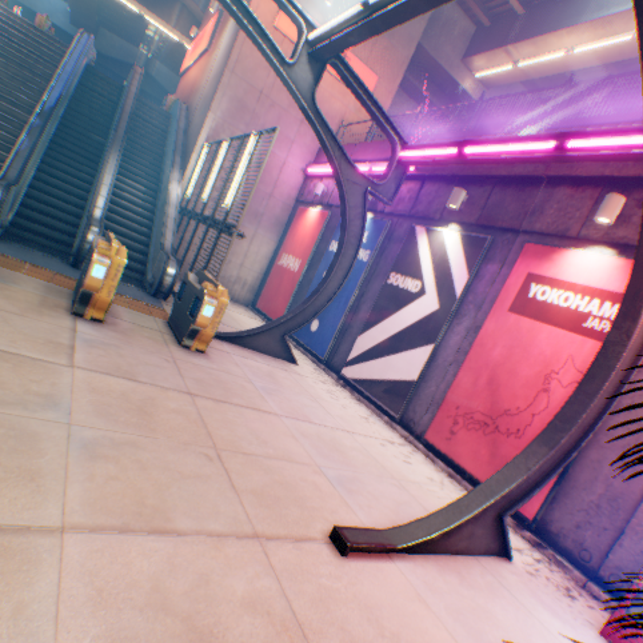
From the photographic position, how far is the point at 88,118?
1638cm

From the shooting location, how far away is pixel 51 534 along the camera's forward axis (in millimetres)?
2729

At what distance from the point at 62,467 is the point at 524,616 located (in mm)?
4727

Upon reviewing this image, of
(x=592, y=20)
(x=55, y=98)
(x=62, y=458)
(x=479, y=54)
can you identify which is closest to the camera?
(x=62, y=458)

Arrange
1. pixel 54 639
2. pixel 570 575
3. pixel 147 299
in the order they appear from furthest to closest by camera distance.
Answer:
pixel 147 299 → pixel 570 575 → pixel 54 639

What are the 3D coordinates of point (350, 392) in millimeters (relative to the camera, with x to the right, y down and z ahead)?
(753, 1904, 10963)

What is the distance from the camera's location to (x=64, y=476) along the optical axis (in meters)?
3.33

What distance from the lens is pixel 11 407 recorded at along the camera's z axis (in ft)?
12.9

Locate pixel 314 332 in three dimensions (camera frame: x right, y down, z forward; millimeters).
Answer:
(-220, 422, 13397)

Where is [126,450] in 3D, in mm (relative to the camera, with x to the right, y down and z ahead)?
(-1884, 1260, 4054)

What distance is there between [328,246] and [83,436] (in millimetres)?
11327

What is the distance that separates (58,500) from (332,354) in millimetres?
9685

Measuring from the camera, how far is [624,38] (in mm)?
14975

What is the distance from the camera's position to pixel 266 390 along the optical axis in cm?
798

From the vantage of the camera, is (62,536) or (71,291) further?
(71,291)

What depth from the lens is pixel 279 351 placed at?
11.2 meters

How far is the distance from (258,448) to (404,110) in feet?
71.2

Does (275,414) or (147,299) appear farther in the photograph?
(147,299)

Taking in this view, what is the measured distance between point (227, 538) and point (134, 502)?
2.67 feet

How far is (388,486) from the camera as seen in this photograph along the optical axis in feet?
19.8

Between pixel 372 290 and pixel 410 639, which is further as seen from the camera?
pixel 372 290

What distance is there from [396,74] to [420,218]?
1057 centimetres

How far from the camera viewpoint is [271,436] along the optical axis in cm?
592
